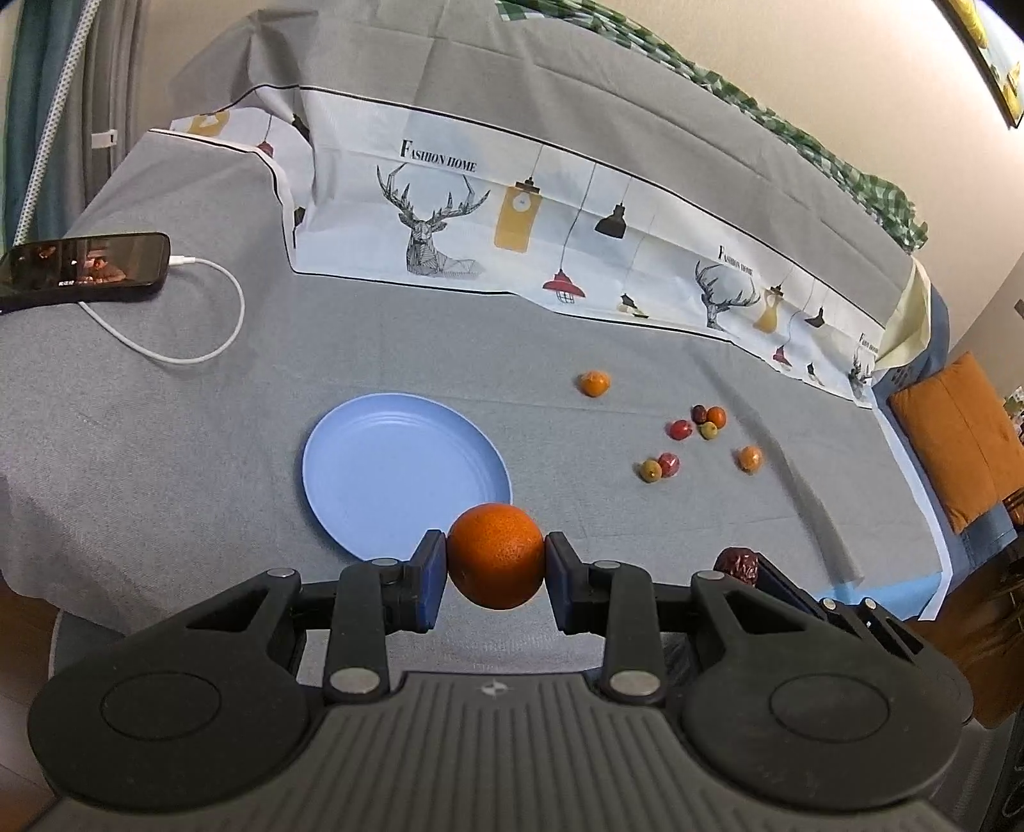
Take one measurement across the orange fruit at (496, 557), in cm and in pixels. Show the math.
Physical size: about 3.3 cm
Opposite edges: (496, 504), (496, 608)
Apparent size = 608 - 504 = 104 px
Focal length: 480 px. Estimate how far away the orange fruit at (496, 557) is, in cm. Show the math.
Depth = focal length * physical size / apparent size = 480 * 3.3 / 104 = 15.2 cm
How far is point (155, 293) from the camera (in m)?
0.281
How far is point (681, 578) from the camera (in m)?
0.493
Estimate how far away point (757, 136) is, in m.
0.697
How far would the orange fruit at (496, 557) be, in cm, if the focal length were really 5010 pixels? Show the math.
Depth = focal length * physical size / apparent size = 5010 * 3.3 / 104 = 159.0 cm
